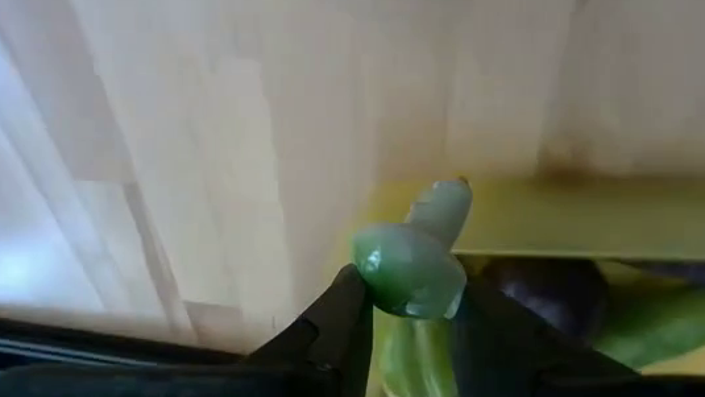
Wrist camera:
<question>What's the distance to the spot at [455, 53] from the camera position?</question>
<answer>195 millimeters</answer>
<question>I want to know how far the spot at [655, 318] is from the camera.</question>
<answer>210 millimeters</answer>
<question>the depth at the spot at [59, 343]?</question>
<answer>381 millimeters</answer>
